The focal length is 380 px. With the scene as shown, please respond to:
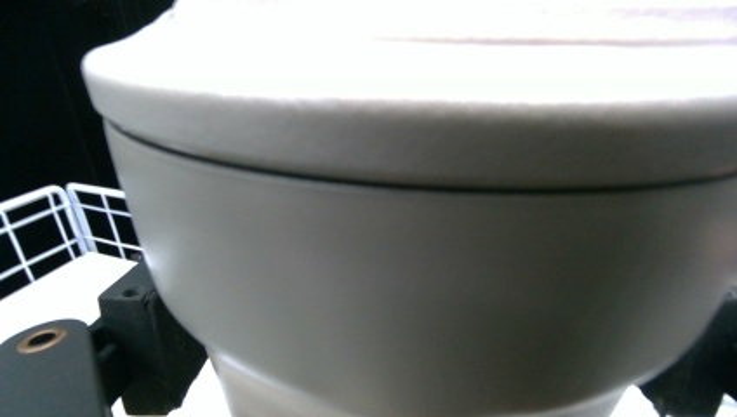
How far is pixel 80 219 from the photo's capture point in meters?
0.26

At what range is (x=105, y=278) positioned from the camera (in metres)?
0.24

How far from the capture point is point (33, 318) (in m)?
0.21

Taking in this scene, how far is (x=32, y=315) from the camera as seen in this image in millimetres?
211

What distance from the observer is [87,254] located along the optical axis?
0.868 ft
